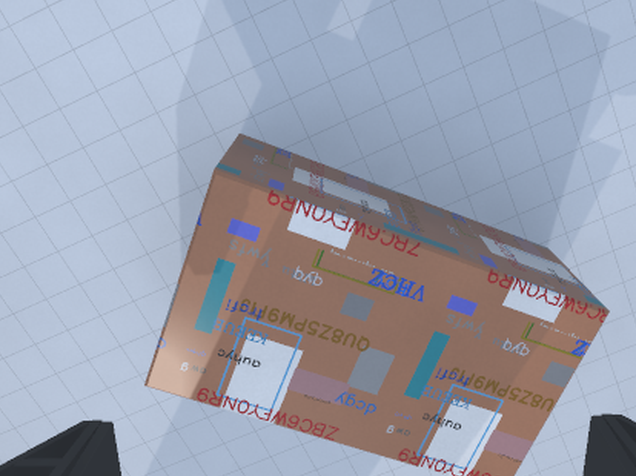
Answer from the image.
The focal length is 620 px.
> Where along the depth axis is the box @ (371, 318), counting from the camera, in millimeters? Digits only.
155
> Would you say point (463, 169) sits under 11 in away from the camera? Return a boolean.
True
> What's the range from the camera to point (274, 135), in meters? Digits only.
0.187
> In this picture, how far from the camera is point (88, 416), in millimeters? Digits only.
221
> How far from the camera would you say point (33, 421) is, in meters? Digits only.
0.222
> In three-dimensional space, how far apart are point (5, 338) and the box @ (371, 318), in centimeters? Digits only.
13.0
